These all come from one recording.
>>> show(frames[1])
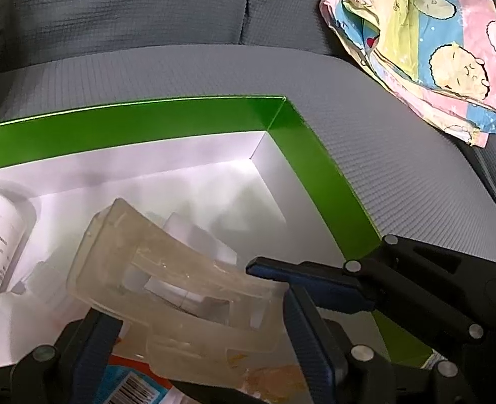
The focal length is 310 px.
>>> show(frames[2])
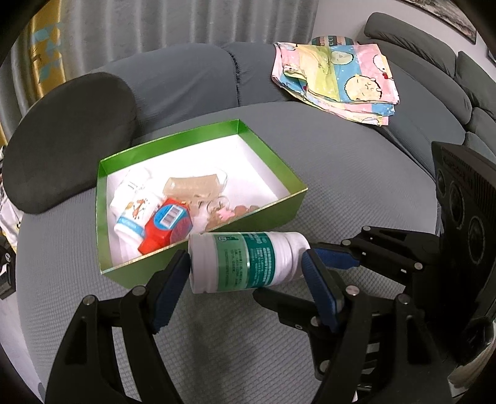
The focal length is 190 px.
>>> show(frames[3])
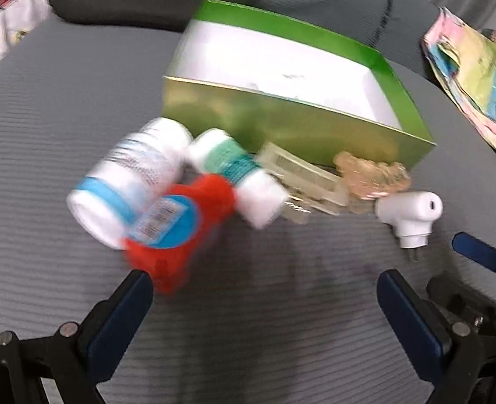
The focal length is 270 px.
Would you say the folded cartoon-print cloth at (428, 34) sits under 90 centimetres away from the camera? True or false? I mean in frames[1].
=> true
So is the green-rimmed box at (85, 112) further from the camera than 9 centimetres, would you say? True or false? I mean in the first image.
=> true
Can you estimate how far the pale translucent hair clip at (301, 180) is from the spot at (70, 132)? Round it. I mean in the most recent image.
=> Around 22 centimetres.
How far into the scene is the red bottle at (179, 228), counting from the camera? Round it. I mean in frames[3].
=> Roughly 15 centimetres from the viewpoint.
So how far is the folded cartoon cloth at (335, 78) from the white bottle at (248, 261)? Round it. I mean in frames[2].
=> Roughly 87 centimetres in a straight line.
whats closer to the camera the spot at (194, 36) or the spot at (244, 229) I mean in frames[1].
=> The spot at (244, 229) is the nearer one.
